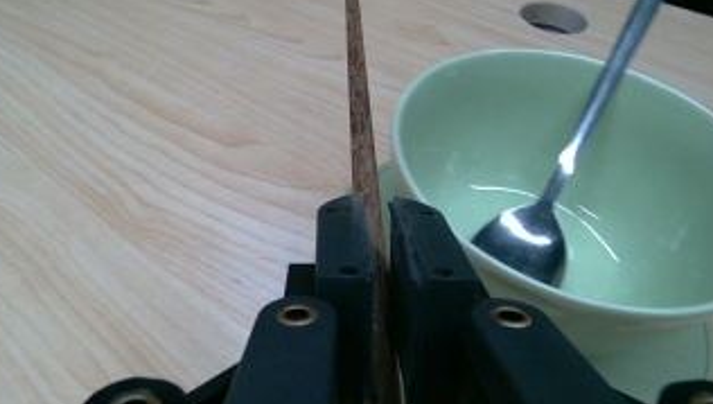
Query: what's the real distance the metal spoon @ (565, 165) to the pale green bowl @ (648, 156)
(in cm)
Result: 3.4
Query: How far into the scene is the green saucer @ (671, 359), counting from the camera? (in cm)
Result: 18.4
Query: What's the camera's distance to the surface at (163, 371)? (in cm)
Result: 16.9
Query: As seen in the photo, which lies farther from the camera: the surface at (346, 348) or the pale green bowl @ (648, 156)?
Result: pale green bowl @ (648, 156)
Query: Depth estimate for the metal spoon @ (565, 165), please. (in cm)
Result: 19.4
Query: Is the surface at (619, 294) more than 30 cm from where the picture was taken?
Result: No.
